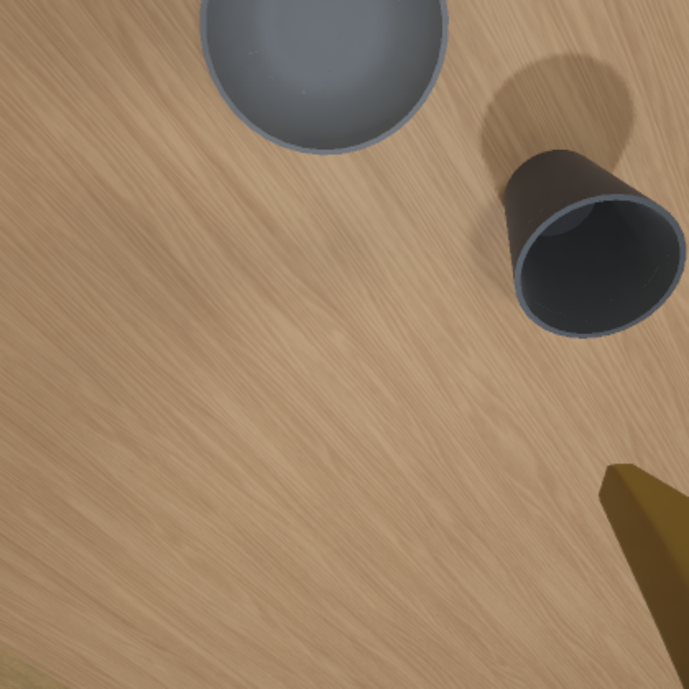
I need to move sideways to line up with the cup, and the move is 16.0 centimeters right.
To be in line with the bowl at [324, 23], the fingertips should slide 0.7 centimeters right.
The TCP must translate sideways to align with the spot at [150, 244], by 10.4 centimeters left.
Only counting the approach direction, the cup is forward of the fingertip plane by 27.3 centimeters.
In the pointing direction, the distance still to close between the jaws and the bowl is 29.4 centimeters.
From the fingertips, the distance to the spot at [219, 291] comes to 34.6 centimeters.
